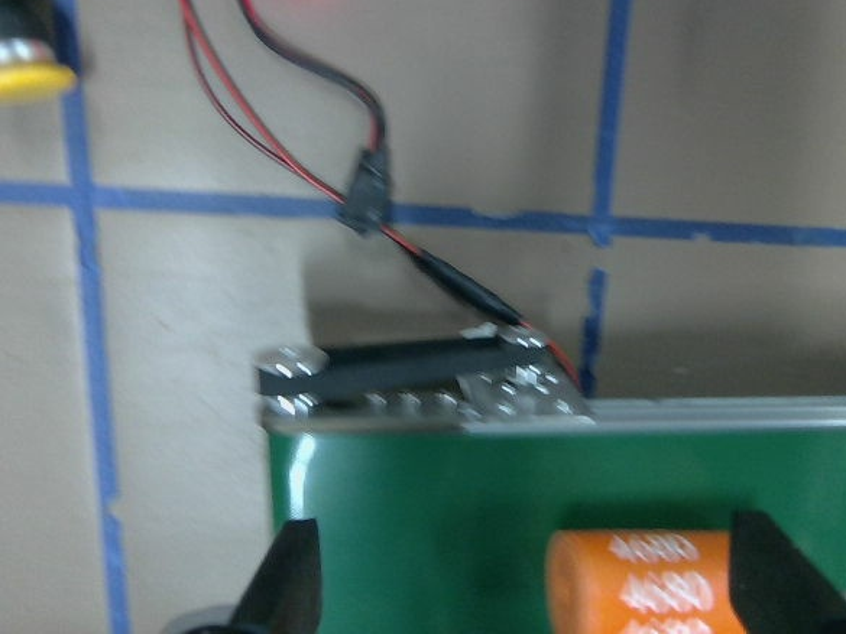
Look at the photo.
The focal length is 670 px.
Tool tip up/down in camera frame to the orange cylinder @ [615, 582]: down
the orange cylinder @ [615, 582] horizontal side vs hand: right
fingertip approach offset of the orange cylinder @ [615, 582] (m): 0.094
